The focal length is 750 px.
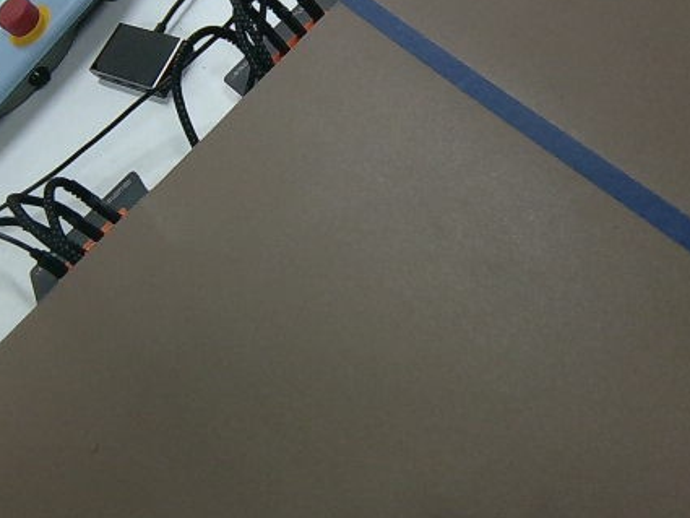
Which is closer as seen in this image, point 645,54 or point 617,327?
point 617,327

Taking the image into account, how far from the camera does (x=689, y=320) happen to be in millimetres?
244

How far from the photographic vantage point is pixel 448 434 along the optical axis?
261 mm

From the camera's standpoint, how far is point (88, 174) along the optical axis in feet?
1.713

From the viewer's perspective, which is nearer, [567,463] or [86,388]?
[567,463]

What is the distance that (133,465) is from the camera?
0.303 metres

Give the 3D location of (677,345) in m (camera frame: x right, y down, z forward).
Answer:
(0.108, 0.028, 0.243)

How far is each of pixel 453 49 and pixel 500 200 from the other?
7.7 centimetres

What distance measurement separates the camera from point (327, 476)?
272mm

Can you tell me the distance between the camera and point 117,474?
304 mm

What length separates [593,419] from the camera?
24.4cm

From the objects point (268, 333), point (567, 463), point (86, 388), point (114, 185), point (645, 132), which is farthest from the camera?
point (114, 185)

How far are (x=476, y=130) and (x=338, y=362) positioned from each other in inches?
4.23

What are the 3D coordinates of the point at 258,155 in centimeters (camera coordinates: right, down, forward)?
(-3.9, -4.7, 33.7)

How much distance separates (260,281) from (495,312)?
0.099 meters

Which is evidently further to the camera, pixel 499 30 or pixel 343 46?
pixel 343 46

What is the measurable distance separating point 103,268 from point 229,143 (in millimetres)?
81

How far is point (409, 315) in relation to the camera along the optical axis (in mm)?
282

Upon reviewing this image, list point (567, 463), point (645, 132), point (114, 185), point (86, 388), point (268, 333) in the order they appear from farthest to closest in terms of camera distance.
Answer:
point (114, 185) > point (86, 388) > point (268, 333) > point (645, 132) > point (567, 463)

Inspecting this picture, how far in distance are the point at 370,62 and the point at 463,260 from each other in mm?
108

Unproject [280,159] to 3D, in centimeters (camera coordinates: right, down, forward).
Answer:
(-2.9, -4.4, 33.2)

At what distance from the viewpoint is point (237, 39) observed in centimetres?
40.3

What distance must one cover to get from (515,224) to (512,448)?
0.081 meters
